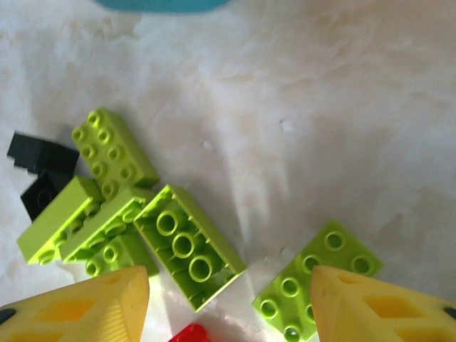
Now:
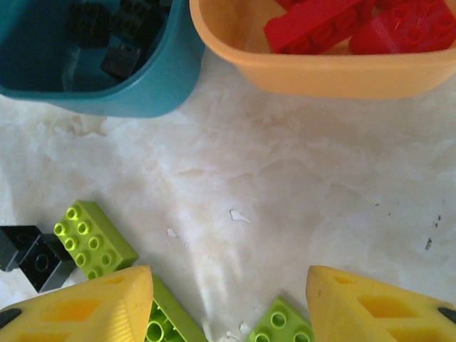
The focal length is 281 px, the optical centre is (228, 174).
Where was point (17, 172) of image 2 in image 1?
[38, 79]
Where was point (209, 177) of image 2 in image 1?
[257, 83]
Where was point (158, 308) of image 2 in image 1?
[189, 218]
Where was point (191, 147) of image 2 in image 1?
[238, 49]
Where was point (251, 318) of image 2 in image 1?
[296, 243]
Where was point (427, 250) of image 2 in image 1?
out of view
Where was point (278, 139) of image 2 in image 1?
[348, 40]
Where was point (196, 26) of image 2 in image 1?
out of view
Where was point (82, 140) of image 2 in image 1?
[111, 43]
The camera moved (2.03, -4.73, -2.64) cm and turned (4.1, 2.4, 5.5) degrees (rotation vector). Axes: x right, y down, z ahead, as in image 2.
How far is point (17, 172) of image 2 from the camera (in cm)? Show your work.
Same point in image 1: (38, 79)
Lens distortion: small
Corrected for the turn = (38, 79) rotated by (-4.1, -2.4, -5.5) degrees = (17, 118)
Parallax in y = 118 − 172 = -54 px
Pixels from centre = 118 − 174 = -56 px
Depth = (focal length × move down − pixels from centre × move ahead) / parallax = (281 × (-4.73) − (-56) × (-2.64)) / (-54) = (-1329.13 − 147.84) / (-54) = -1476.97 / (-54) = 27.4 cm
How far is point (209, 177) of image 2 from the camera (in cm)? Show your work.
Same point in image 1: (257, 83)
Lens distortion: small
Corrected for the turn = (257, 83) rotated by (-4.1, -2.4, -5.5) degrees = (237, 103)
Parallax in y = 103 − 177 = -74 px
Pixels from centre = 103 − 174 = -71 px
Depth = (focal length × move down − pixels from centre × move ahead) / parallax = (281 × (-4.73) − (-71) × (-2.64)) / (-74) = (-1329.13 − 187.44) / (-74) = -1516.57 / (-74) = 20.5 cm
